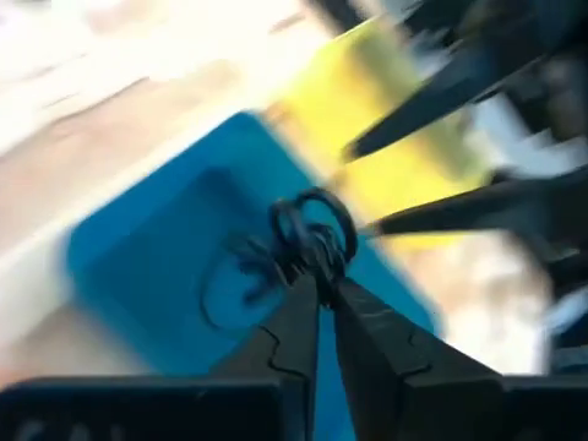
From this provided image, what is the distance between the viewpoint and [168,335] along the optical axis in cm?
26.9

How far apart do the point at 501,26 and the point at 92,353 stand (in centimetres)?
26.1

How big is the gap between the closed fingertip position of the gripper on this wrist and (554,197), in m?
0.081

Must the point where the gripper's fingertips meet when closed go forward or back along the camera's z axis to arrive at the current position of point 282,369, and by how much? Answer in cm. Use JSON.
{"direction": "back", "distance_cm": 5.1}

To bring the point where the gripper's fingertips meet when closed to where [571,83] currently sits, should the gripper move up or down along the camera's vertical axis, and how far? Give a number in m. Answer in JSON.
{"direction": "up", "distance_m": 0.067}

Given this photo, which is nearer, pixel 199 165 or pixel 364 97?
pixel 199 165

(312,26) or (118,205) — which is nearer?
(118,205)

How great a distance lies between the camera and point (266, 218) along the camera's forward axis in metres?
0.360

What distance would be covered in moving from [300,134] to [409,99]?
0.301 metres

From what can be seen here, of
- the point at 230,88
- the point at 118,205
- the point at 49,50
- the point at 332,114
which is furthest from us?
the point at 332,114

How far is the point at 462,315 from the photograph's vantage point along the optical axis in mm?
471

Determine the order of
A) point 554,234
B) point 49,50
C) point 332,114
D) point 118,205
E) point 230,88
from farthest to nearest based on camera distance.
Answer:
point 332,114 → point 230,88 → point 49,50 → point 118,205 → point 554,234

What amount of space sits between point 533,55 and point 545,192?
4.3 centimetres

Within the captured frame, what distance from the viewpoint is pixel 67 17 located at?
12.54 inches

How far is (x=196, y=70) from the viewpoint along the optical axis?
37.9 cm

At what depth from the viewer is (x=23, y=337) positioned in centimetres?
22.2

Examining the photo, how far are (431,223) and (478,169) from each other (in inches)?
19.00

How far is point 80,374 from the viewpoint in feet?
0.756

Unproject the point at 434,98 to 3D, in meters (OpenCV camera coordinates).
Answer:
(0.046, -0.040, 0.132)

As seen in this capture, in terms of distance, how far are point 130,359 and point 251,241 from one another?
133mm

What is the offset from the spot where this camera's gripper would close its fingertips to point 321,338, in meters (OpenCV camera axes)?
(0.015, 0.082, 0.233)

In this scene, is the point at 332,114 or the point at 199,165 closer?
the point at 199,165

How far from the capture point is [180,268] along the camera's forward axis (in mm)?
294

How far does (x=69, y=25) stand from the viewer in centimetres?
31.7

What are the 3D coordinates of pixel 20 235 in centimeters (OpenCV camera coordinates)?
(-16.9, 0.9, 24.0)

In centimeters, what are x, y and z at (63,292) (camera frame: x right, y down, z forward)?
(-14.3, 4.4, 24.2)
